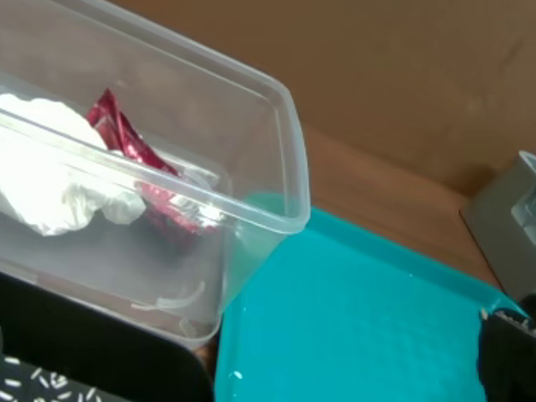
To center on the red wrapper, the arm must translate left.
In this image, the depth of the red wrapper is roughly 0.250 meters.
